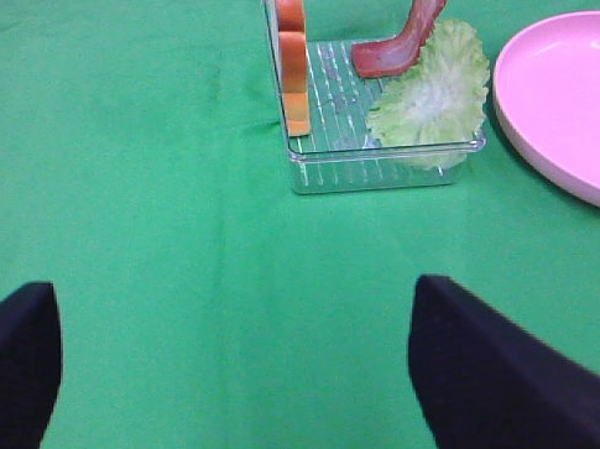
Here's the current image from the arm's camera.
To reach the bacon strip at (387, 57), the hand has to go right.
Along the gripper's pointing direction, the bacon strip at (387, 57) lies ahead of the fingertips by 0.426 m.
